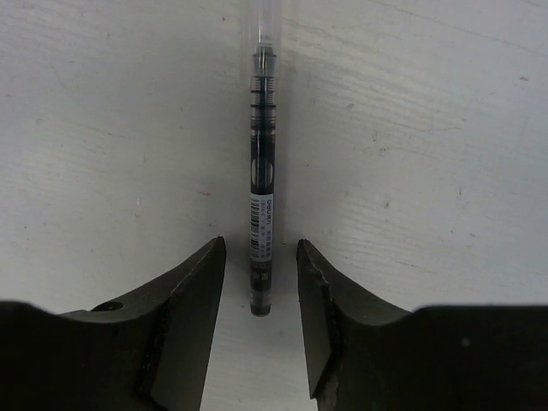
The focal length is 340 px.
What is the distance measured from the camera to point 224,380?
0.17 meters

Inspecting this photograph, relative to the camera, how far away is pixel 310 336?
0.10 m

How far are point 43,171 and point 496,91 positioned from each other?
18.8 centimetres

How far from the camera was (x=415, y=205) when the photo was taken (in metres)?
0.14

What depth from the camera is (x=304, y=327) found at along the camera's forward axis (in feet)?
0.37

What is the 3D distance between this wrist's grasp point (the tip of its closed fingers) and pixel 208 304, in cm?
4.2

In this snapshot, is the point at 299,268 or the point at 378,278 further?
the point at 378,278

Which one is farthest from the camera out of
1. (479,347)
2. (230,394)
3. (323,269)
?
(230,394)

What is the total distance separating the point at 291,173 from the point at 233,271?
0.173 ft

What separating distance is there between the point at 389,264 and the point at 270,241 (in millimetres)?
56

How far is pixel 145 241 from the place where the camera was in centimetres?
15.1

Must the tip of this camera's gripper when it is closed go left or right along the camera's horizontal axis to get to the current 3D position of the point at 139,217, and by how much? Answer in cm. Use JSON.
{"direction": "left", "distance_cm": 5.3}

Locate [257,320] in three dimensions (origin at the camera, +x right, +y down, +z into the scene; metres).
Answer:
(-0.008, 0.053, 0.163)

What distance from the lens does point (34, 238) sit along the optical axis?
153 mm

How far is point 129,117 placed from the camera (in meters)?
0.13

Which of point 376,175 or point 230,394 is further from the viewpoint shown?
point 230,394

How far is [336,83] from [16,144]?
13.4cm

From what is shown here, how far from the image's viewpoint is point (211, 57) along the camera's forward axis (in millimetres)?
127

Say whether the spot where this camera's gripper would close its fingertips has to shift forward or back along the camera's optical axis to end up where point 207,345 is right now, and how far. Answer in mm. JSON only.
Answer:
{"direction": "back", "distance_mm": 35}

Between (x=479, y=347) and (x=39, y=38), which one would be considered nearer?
(x=479, y=347)

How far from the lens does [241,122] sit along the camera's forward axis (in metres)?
0.13

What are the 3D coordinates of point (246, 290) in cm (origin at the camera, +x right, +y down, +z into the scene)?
(-1.3, 3.8, 15.8)

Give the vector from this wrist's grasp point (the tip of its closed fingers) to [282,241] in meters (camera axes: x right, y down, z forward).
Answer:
(0.010, -0.003, 0.000)

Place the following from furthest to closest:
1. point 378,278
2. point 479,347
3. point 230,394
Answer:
point 230,394 → point 378,278 → point 479,347

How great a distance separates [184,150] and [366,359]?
0.363 ft

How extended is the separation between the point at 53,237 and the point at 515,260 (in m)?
0.21

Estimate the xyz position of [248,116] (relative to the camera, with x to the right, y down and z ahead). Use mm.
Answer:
(-10, -37, 133)
